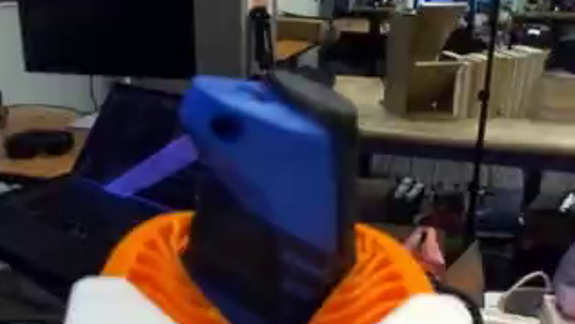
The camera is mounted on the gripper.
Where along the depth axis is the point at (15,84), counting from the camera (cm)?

241.0 centimeters

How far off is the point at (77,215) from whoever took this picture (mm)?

999 millimeters

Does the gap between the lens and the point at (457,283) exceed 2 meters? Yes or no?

no

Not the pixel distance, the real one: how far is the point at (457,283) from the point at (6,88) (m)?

1.928 meters

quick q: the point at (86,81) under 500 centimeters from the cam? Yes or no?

yes

